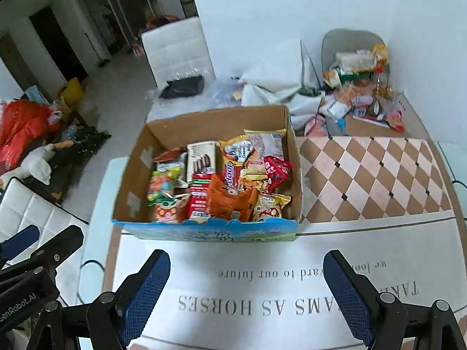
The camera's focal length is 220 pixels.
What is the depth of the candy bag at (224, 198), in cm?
38.9
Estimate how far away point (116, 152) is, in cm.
154.3
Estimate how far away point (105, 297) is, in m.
0.068
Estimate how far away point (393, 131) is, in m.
0.775
